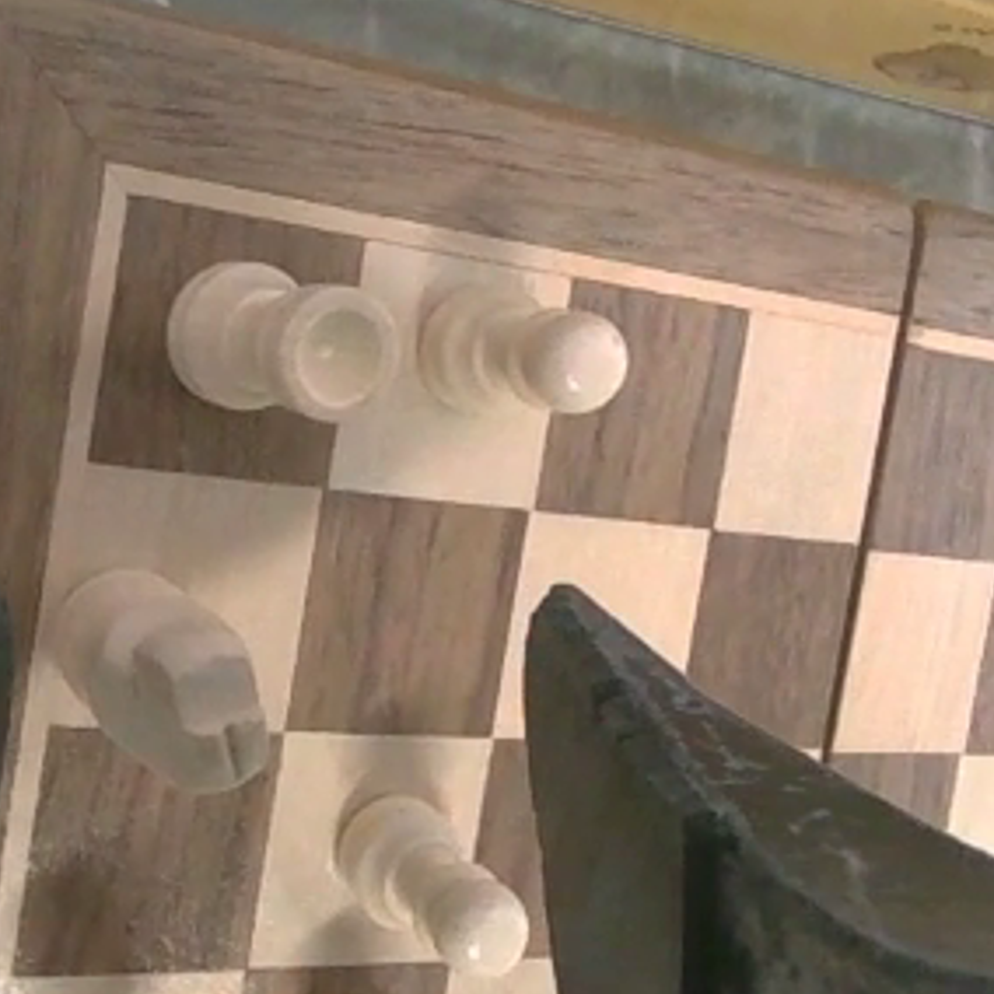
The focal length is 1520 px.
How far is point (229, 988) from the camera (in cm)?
18.9
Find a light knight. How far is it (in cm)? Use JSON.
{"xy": [169, 673], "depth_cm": 15.4}
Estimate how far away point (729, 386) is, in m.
0.209
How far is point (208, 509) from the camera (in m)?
0.179
